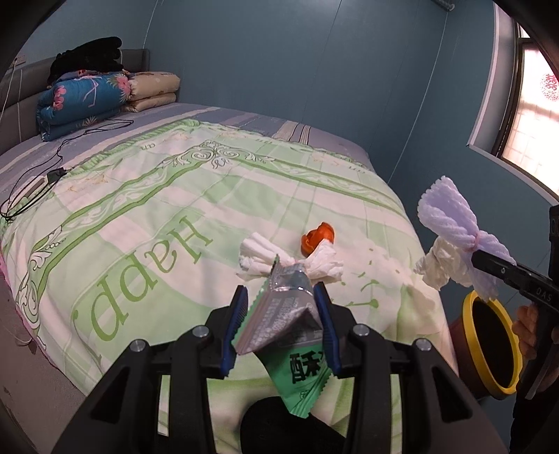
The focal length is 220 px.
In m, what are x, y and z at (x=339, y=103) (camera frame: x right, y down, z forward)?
(0.472, -1.050, 1.404)

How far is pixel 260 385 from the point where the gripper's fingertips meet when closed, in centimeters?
11.5

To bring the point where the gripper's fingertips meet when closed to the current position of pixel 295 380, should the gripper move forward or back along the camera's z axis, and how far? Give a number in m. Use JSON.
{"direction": "back", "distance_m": 0.038}

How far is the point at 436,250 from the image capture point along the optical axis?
196mm

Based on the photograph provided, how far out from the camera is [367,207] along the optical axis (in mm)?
499

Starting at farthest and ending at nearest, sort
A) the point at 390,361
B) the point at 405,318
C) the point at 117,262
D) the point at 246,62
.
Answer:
the point at 246,62 > the point at 405,318 > the point at 117,262 > the point at 390,361

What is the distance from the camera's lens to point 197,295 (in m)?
0.237

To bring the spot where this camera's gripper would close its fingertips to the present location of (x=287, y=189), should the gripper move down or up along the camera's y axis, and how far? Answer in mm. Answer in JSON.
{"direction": "up", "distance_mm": 147}

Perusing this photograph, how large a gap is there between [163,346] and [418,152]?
1684mm

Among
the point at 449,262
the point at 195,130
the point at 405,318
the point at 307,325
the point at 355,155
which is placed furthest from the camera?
the point at 355,155

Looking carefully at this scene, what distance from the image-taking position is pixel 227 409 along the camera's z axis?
0.476ft

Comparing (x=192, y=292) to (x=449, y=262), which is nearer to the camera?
(x=449, y=262)

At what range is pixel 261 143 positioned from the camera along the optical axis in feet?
2.406

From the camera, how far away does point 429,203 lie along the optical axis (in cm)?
15.5

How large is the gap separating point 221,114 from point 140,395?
1581mm

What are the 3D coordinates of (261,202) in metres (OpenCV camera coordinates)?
(-0.037, -0.072, 0.431)

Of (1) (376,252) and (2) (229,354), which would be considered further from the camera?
(1) (376,252)

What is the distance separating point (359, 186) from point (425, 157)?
974 mm

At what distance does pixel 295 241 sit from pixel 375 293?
0.157m

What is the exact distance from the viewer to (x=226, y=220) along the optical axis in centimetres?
36.2

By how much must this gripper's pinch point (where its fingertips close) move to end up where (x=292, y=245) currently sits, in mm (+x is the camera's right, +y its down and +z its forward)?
(21, -22, 221)

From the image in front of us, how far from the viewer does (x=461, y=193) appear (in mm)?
715

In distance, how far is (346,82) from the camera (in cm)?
128.3

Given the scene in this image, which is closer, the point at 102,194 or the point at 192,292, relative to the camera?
the point at 192,292

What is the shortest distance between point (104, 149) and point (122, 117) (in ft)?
2.466

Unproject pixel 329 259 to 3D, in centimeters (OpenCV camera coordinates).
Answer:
(7.1, 3.1, 30.0)

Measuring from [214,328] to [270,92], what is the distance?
6.048 ft
